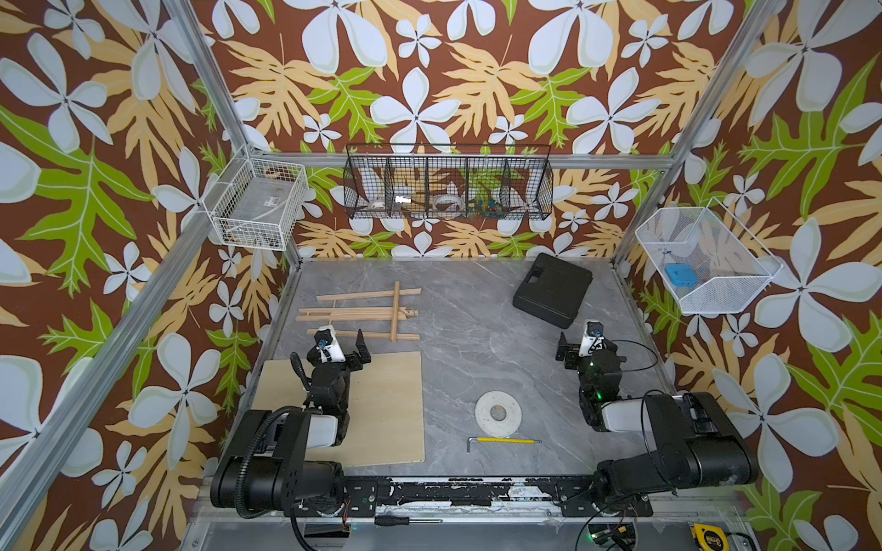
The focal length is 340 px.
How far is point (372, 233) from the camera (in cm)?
118.7
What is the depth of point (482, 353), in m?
1.00
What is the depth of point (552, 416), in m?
0.88
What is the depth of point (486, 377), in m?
0.95
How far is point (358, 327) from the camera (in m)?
1.05
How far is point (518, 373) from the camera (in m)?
0.96
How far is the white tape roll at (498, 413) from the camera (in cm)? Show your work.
Edge pixels: (481, 397), (514, 429)
Physical size ≈ 11.3 cm
Size in pixels = √((514 - 481)² + (429 - 397)²) = 46 px
Depth = focal length × physical size / size in pixels = 340 × 11.3 / 46 = 83.5 cm
